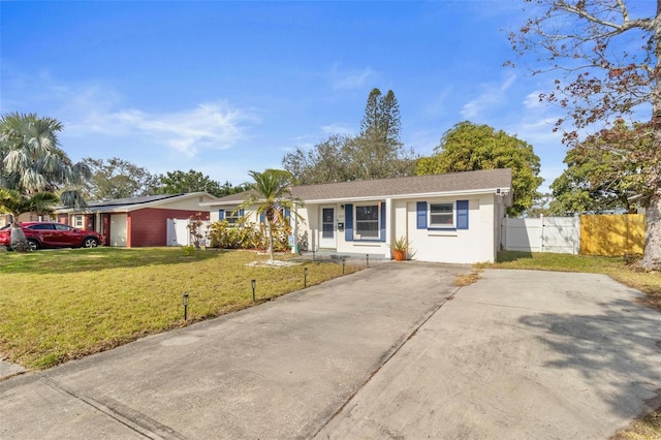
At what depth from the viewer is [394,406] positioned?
2.78 metres

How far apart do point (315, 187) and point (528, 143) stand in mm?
18629

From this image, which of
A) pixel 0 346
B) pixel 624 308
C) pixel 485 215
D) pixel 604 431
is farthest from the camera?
pixel 485 215

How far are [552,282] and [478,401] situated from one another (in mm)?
6749

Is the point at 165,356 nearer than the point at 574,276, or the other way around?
the point at 165,356

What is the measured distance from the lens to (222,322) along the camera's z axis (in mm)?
5293

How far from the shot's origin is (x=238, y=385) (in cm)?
317

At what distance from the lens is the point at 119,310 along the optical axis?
229 inches

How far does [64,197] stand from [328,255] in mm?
17121

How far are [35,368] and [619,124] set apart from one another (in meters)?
12.6

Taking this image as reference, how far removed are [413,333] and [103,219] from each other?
24.1 meters

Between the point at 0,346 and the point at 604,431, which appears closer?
the point at 604,431

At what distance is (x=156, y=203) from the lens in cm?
2081

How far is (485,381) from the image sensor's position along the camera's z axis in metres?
3.19

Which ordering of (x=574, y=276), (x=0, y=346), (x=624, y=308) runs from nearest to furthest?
(x=0, y=346) < (x=624, y=308) < (x=574, y=276)

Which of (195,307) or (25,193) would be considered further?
(25,193)

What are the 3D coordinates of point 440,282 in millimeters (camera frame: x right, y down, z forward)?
(2830, 1607, 8273)

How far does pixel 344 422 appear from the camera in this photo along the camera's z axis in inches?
101

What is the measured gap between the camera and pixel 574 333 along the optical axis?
455cm

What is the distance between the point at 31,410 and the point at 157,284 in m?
5.60

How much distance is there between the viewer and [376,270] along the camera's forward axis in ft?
33.9

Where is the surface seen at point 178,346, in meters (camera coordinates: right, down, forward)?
(-2.02, 1.68, 4.26)

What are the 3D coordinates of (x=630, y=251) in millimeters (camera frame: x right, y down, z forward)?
(13214, 1387, 14164)
